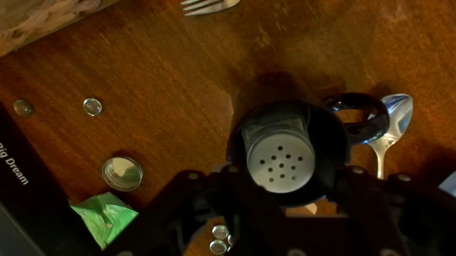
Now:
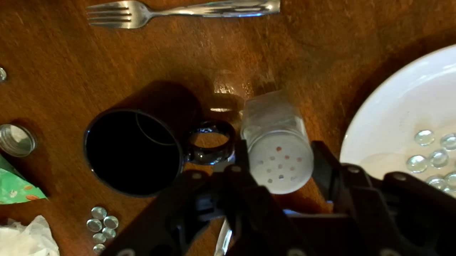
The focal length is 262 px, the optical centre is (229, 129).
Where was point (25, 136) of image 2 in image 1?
[129, 168]
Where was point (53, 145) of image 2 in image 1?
[160, 168]
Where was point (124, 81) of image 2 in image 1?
[226, 73]
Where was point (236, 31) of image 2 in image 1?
out of view
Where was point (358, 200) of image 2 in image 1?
on the gripper
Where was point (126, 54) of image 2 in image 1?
[223, 41]
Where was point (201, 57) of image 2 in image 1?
[311, 16]
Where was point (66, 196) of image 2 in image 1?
hidden
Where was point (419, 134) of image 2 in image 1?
out of view
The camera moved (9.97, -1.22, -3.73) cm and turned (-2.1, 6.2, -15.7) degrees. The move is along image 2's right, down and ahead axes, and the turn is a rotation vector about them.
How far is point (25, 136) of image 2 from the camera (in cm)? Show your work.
In image 1: (129, 168)
Lens distortion: small
With the camera's turn undone = (129, 168) rotated by (2.1, -6.2, 15.7) degrees = (90, 126)
Disparity in x = 90 − 25 = 65 px
Pixels from centre = 90 − 229 = -139 px
Depth = (focal length × move right − pixels from centre × move ahead) / disparity = (262 × 9.97 − (-139) × (-3.73)) / 65 = (2612.14 − 518.47) / 65 = 2093.67 / 65 = 32.2 cm
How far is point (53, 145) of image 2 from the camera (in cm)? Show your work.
In image 1: (160, 168)
Lens distortion: small
With the camera's turn undone = (160, 168) rotated by (2.1, -6.2, 15.7) degrees = (122, 135)
Disparity in x = 122 − 53 = 69 px
Pixels from centre = 122 − 229 = -107 px
Depth = (focal length × move right − pixels from centre × move ahead) / disparity = (262 × 9.97 − (-107) × (-3.73)) / 69 = (2612.14 − 399.11) / 69 = 2213.03 / 69 = 32.1 cm
